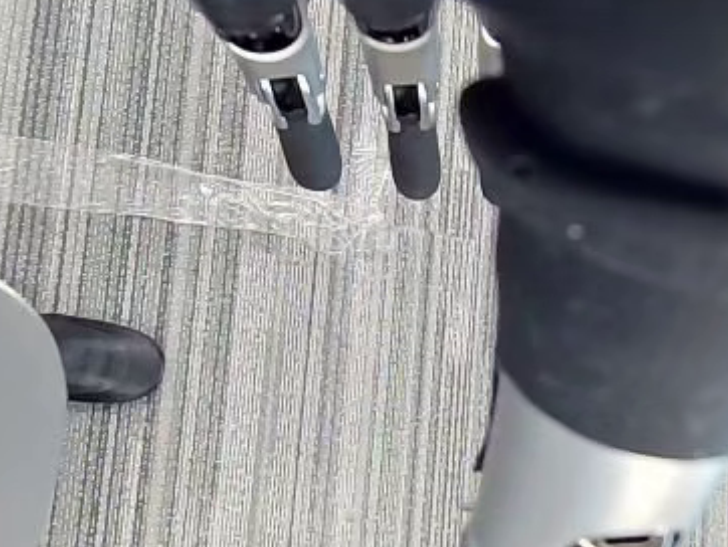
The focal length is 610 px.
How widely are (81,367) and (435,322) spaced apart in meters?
0.325

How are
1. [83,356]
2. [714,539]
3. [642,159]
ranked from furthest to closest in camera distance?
[714,539]
[83,356]
[642,159]

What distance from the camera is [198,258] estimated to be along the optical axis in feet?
2.003

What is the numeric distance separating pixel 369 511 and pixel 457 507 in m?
0.100

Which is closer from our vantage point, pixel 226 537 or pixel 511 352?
pixel 511 352

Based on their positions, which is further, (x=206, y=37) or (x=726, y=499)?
(x=726, y=499)

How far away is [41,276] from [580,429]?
1.955 feet

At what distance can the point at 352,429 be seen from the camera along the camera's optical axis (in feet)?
2.072

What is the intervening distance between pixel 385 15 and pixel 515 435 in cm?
8.6

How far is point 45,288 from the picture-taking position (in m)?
0.579

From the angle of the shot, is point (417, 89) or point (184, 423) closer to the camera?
point (417, 89)

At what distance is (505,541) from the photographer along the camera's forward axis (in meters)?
0.067

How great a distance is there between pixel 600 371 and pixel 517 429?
13 mm

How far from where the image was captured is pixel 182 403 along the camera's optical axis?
59.6cm

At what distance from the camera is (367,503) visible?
0.628 m

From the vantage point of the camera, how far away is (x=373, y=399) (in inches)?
25.19

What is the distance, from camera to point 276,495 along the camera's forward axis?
0.607 m

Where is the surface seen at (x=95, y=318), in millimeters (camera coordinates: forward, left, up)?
(587, 227, -41)

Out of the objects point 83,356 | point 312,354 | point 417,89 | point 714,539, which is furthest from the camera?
point 714,539

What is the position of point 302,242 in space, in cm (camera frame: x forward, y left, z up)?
(63.5, 5.7, 3.1)

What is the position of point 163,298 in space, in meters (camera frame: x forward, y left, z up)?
(0.600, 0.175, -0.024)

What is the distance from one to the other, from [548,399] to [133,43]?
0.634 m

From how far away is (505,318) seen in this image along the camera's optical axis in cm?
6.2
